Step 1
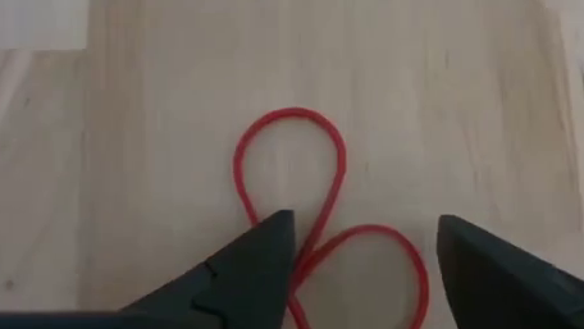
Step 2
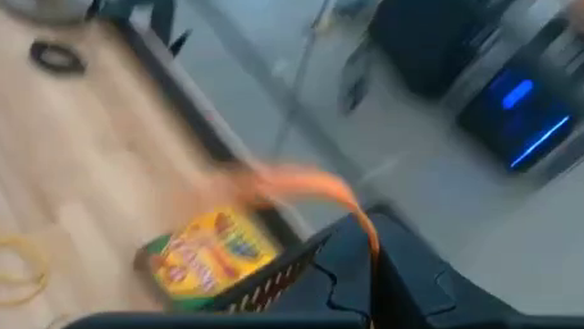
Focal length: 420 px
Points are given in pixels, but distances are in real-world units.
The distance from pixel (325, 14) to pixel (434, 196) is 148 centimeters.
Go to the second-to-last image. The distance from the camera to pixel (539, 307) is 6 centimeters.
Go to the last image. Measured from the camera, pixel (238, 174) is 46 centimeters away.
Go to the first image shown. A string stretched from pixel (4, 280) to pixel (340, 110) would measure 9 centimeters.
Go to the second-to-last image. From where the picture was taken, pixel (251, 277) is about 7 centimeters away.
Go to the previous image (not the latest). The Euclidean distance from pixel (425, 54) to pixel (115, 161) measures 9 centimeters.
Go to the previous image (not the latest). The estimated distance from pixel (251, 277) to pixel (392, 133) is 6 centimeters.
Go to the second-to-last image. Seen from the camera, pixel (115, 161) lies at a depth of 11 centimeters.
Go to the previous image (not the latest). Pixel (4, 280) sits 10 centimeters from the camera.
